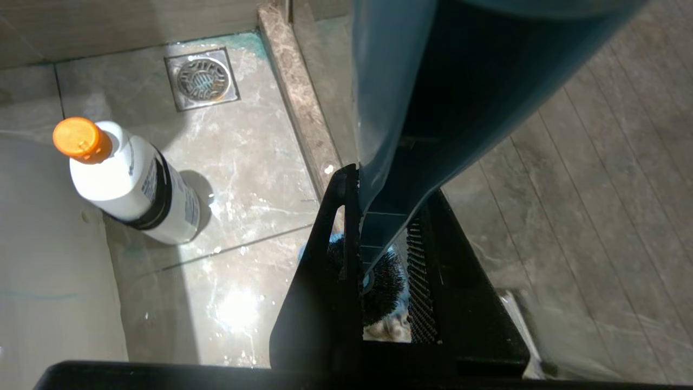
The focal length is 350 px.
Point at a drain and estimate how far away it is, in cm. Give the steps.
Pixel: (203, 75)
Edge pixels: (177, 79), (229, 79)
Apparent size = 229 - 177 = 52 px
True size ≈ 7.2 cm
Depth = focal length × true size / apparent size = 350 × 7.2 / 52 = 48.5 cm
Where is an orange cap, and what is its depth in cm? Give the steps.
Pixel: (80, 140)
Edge pixels: (73, 158), (91, 121)
Apparent size = √((91 - 73)² + (158 - 121)²) = 41 px
True size ≈ 2.8 cm
Depth = focal length × true size / apparent size = 350 × 2.8 / 41 = 23.9 cm
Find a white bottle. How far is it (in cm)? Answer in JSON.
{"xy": [126, 179], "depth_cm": 28.0}
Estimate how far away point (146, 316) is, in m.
0.41
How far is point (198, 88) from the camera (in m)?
0.50
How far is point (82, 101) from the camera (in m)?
0.46
